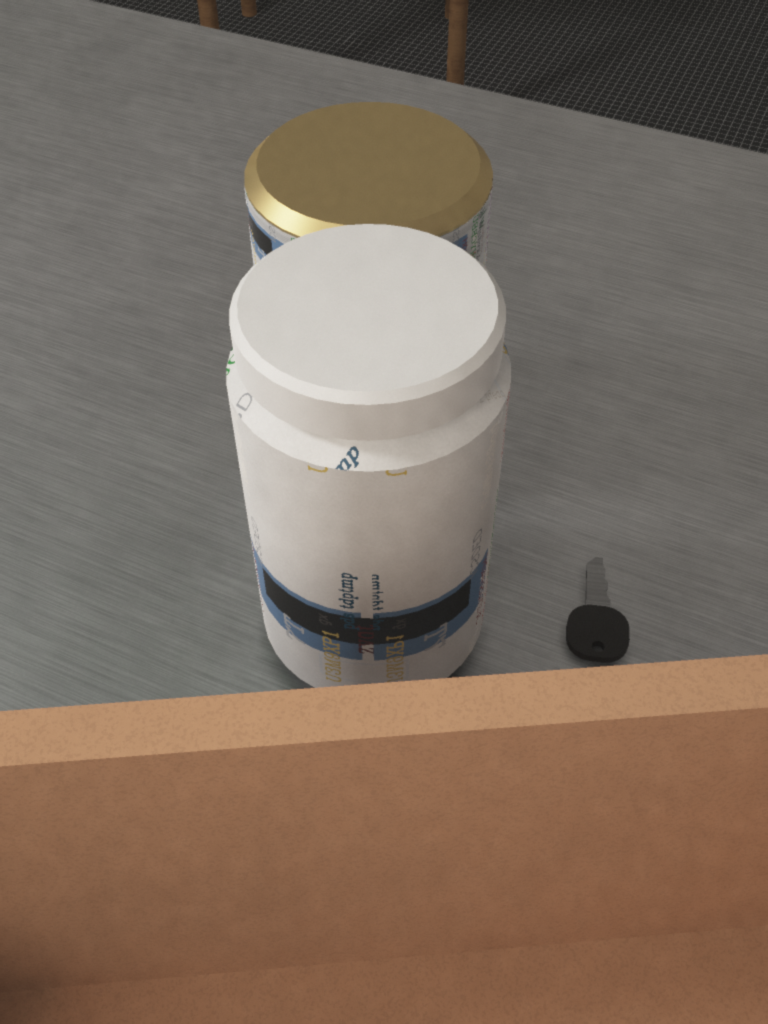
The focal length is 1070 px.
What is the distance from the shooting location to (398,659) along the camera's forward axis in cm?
30.1

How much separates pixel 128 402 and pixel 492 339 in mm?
208

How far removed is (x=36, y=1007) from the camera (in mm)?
266

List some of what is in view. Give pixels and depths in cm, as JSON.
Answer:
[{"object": "key", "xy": [597, 621], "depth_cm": 33.9}]

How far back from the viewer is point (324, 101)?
1.802 ft

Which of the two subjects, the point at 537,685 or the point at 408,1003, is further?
the point at 408,1003

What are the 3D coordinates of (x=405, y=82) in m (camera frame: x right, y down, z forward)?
(0.011, -0.225, 0.561)

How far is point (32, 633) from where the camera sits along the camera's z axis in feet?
1.117

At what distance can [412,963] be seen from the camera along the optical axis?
0.272 m

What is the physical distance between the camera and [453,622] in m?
0.301

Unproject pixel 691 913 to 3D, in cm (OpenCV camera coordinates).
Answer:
(7.6, 10.0, 26.6)

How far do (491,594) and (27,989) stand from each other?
0.175m

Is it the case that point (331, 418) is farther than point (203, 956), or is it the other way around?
point (203, 956)

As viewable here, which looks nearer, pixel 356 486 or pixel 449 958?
pixel 356 486

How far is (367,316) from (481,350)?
1.09 inches

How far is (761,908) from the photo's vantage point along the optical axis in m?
0.267

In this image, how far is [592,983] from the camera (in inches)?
10.58

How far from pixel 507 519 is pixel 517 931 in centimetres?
14.6
